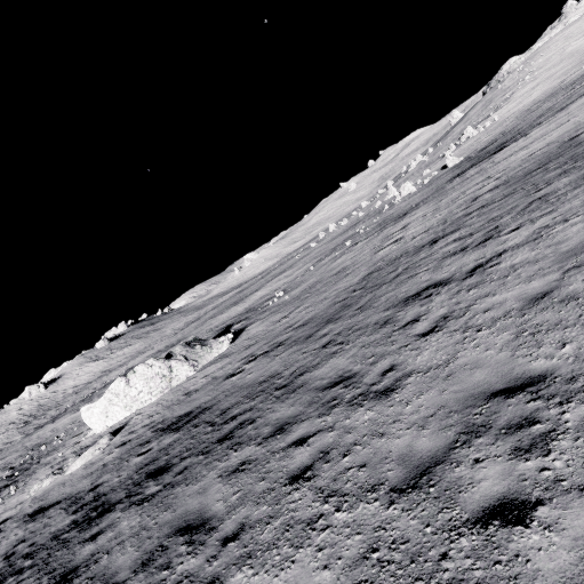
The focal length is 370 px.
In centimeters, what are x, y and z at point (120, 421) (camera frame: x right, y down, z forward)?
(-985, 737, 2091)

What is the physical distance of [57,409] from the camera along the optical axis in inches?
2157

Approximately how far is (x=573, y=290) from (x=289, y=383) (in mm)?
6979

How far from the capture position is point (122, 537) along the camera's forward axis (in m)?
7.87

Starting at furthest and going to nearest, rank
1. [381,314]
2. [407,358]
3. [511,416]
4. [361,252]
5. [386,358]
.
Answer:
[361,252] → [381,314] → [386,358] → [407,358] → [511,416]

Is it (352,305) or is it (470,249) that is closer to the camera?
(470,249)

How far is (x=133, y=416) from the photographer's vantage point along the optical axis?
20.1 meters

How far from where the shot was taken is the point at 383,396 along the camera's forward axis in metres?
7.01

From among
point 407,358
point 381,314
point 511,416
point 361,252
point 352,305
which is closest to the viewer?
point 511,416

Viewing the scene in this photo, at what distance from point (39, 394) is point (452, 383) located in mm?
85769

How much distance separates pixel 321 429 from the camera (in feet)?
23.7

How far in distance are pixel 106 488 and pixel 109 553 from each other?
4.63m

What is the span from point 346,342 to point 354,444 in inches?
189

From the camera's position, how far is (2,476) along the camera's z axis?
28.1 m

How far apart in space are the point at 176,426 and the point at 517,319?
1159 centimetres

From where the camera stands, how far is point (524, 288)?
744 centimetres

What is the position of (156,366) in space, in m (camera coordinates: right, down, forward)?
(-7.95, 4.30, 21.19)

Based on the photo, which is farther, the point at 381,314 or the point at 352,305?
the point at 352,305

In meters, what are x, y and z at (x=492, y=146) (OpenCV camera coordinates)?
(18.88, -13.80, 34.88)

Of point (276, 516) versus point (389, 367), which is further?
point (389, 367)

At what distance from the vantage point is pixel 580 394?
4.47m

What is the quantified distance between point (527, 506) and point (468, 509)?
56 cm

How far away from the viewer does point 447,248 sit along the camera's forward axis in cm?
1294
